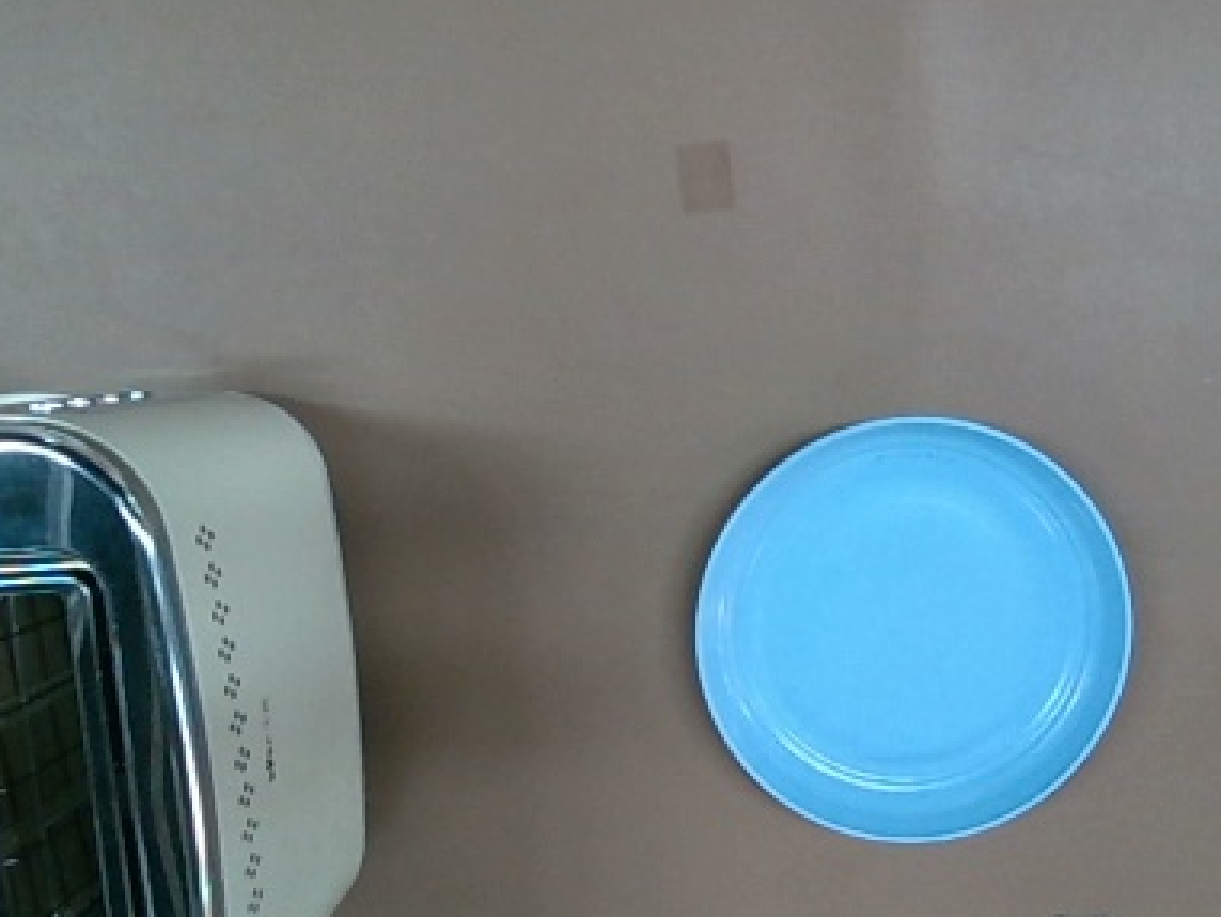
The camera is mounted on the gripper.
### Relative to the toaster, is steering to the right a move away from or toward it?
away from

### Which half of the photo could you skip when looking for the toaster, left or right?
right

